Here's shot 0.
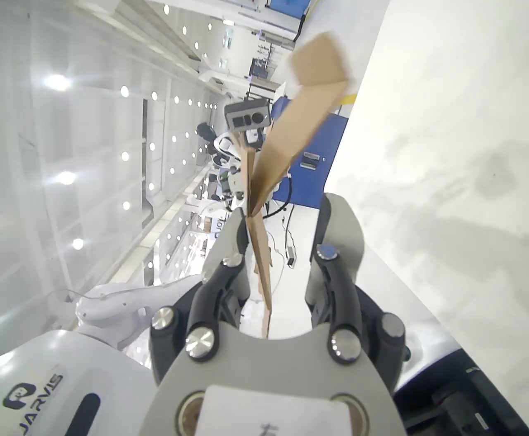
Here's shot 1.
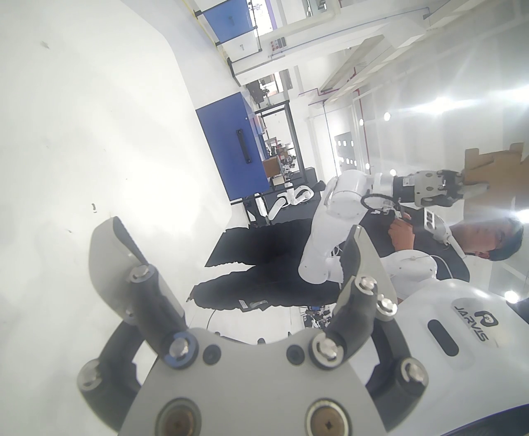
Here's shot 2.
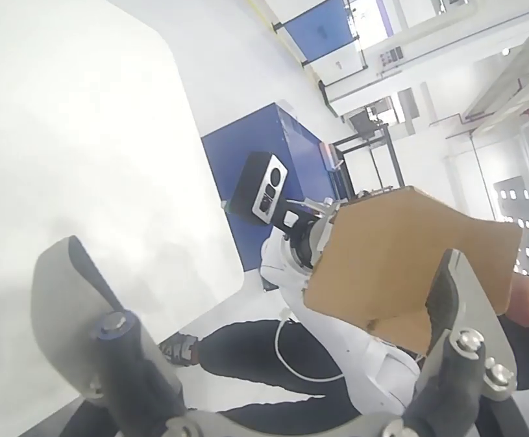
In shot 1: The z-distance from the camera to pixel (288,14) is 4.93 m.
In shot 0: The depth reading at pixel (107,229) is 3.85 m.
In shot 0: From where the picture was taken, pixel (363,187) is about 0.47 m away.
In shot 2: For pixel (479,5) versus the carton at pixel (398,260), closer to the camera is the carton at pixel (398,260).
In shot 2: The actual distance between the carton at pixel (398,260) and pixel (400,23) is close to 7.11 m.
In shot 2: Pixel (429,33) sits 5.16 m from the camera.
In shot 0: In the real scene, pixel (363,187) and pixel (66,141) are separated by 4.33 m, point to point.
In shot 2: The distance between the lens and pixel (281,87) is 4.14 m.
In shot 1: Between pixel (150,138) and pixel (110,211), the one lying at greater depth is pixel (150,138).
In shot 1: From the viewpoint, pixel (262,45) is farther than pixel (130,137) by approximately 4.79 m.
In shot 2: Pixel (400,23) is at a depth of 5.72 m.
